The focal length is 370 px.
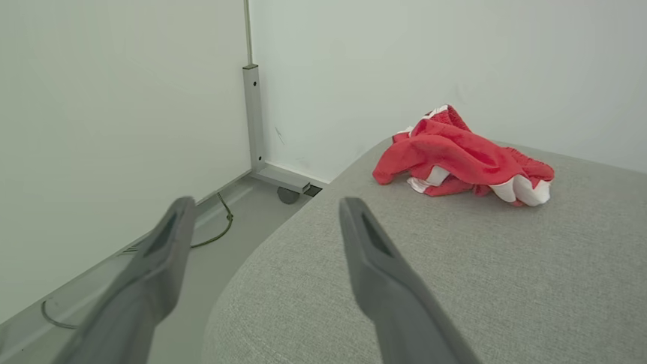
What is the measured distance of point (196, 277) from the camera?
776 millimetres

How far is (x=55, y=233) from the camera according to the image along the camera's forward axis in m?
0.592

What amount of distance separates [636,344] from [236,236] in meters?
0.758

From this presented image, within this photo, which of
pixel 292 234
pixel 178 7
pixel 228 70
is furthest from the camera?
pixel 228 70

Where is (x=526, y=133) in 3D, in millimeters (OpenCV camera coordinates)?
(355, -88, 710)

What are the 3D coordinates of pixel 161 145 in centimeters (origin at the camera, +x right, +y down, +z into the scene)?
(-34.3, -7.7, 74.1)

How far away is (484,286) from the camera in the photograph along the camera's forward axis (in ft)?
1.075

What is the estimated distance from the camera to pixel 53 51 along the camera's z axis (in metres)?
0.505

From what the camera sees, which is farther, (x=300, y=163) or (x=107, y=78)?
(x=300, y=163)

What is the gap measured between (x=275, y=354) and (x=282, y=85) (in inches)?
29.13

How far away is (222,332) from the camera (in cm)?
32.0

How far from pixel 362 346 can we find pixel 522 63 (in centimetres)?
58.3

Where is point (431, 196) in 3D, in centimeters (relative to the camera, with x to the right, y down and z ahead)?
(11.9, 1.5, 44.0)

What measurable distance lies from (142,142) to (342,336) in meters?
0.584

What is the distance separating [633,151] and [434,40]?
0.360 m

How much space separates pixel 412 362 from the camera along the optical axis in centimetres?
6.9

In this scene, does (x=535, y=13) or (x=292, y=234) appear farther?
(x=535, y=13)

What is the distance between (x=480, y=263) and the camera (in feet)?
1.142

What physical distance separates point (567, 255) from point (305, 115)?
2.210 feet

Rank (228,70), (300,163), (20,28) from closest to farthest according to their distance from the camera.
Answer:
(20,28) → (228,70) → (300,163)

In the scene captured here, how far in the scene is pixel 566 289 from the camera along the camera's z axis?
1.058ft

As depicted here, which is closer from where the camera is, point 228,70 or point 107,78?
point 107,78

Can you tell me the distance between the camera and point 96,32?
55.5 centimetres
